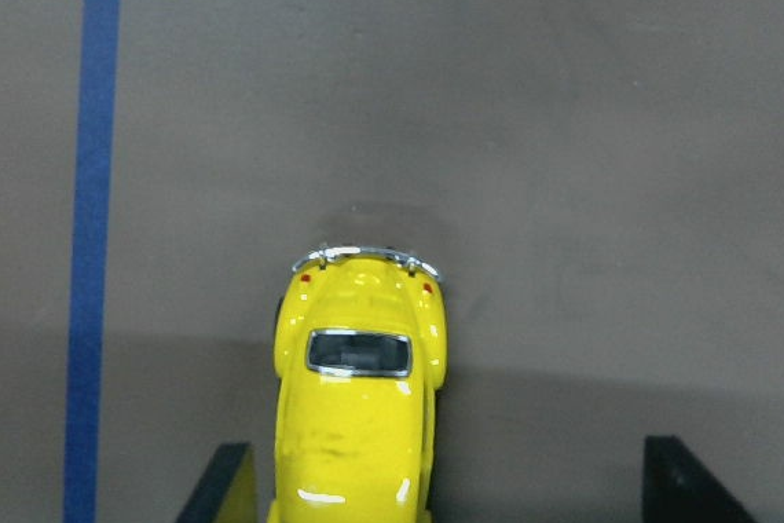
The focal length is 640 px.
Lining up with the car seen at x=359, y=347 — what's the left/right and up/down move for the gripper? Round it. Reply in plain English. The gripper is lined up with the car seen at x=359, y=347 once it moves 2 cm left and 3 cm up.
